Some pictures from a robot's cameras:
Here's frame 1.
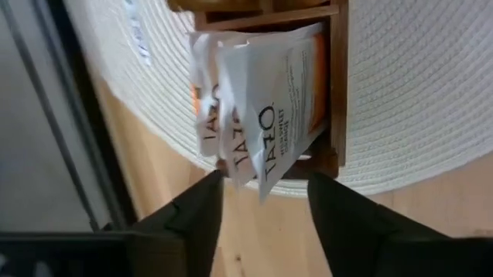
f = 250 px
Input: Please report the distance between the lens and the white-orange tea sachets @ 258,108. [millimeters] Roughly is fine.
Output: 97 mm
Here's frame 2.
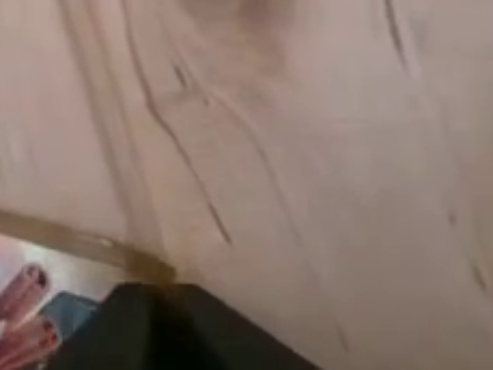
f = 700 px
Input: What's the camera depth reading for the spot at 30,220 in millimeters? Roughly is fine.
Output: 116 mm
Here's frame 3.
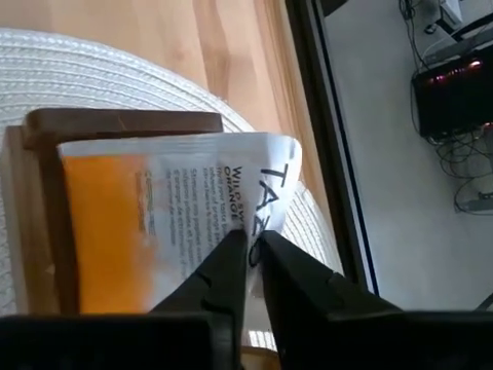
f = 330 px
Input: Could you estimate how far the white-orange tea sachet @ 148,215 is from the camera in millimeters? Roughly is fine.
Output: 103 mm
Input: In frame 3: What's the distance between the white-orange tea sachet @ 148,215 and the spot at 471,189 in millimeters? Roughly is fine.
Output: 2795 mm
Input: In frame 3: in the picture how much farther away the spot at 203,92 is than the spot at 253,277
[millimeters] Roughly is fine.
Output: 103 mm
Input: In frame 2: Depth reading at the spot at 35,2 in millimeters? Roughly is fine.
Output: 116 mm
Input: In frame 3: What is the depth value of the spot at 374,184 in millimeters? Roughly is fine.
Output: 1799 mm
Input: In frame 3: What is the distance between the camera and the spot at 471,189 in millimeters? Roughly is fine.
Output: 2406 mm
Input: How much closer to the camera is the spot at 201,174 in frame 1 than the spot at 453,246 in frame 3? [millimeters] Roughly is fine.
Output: 2027 mm
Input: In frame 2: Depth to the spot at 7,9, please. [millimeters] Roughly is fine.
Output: 118 mm
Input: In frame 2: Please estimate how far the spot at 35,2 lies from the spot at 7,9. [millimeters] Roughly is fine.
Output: 6 mm
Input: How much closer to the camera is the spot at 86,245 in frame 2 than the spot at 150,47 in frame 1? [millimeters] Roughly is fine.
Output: 88 mm
